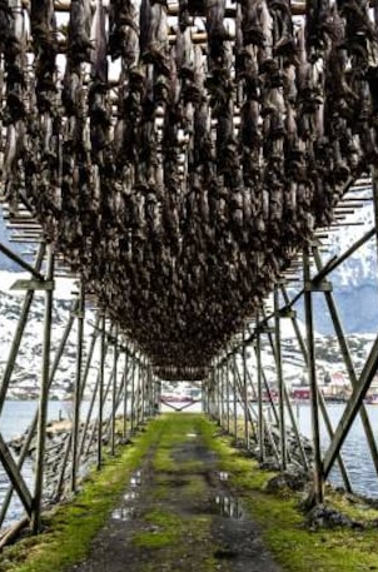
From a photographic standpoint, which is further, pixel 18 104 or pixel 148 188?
pixel 148 188

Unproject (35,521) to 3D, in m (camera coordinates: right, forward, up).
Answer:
(-3.08, 12.60, -4.71)

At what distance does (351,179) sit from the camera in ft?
30.8

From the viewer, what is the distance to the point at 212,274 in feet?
55.4

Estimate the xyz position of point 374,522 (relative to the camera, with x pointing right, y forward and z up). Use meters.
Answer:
(3.65, 12.55, -4.64)

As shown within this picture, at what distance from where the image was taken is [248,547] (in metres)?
11.4

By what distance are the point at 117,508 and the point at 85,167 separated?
9717mm

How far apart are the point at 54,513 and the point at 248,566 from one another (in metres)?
5.86

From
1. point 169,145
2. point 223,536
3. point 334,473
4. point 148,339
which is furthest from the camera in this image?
point 334,473

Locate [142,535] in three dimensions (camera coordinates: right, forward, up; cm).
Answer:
(-92, 1237, -486)

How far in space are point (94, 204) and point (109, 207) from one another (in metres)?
0.28

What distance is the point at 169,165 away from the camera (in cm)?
854

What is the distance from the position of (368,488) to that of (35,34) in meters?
44.3

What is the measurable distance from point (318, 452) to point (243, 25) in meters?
10.1

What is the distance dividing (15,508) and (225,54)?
31.4 m

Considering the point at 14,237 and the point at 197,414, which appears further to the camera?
the point at 197,414

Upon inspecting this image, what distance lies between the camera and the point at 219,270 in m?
16.3

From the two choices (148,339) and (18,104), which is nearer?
(18,104)

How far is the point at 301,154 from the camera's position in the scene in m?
8.26

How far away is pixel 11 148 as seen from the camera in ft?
24.2

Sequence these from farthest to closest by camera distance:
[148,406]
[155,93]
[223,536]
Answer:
[148,406] → [223,536] → [155,93]

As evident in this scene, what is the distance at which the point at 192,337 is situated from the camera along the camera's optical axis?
3186 centimetres

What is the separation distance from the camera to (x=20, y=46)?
5473mm
